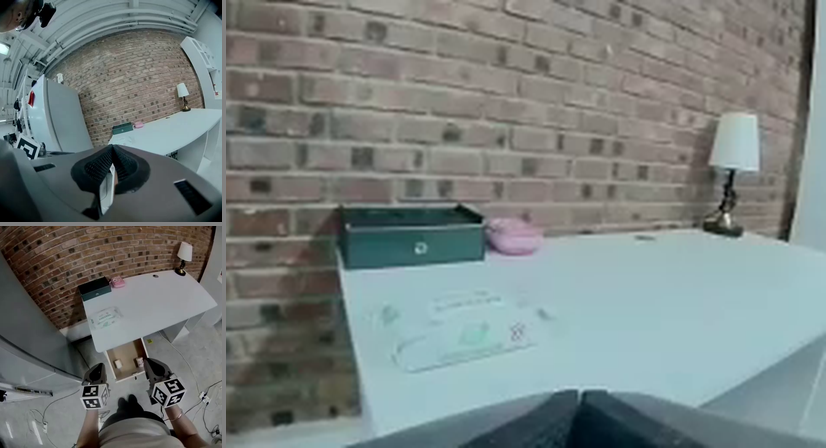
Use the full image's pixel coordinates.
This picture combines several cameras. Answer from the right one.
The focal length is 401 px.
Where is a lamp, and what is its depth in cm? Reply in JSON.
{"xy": [734, 148], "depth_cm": 126.6}
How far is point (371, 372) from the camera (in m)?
0.366
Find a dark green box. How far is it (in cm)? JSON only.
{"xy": [410, 238], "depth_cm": 66.4}
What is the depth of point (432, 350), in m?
0.381
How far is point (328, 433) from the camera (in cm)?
73.8
